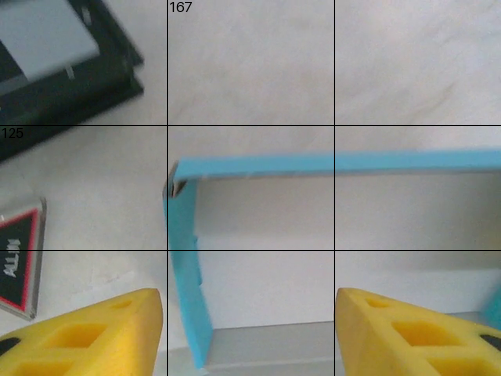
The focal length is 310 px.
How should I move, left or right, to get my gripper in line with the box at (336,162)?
right

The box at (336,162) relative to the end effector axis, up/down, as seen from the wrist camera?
0.027 metres up

